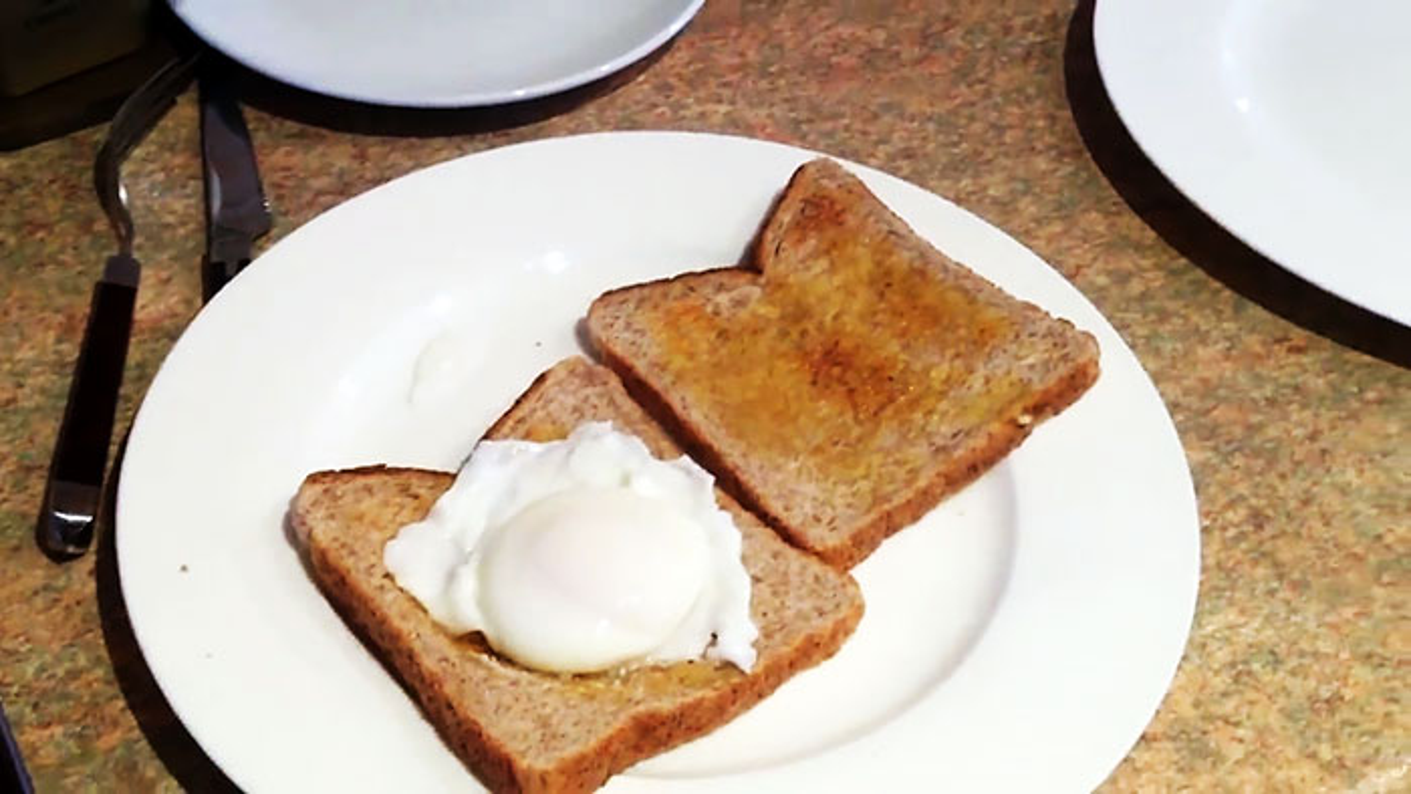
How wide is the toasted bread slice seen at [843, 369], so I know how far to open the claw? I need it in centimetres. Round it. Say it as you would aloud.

ten centimetres

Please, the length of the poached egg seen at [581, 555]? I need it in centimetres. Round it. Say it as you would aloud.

eight centimetres

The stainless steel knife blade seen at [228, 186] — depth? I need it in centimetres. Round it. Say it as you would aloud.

sixty-eight centimetres

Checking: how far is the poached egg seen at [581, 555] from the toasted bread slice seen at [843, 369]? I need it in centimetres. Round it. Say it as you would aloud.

eleven centimetres

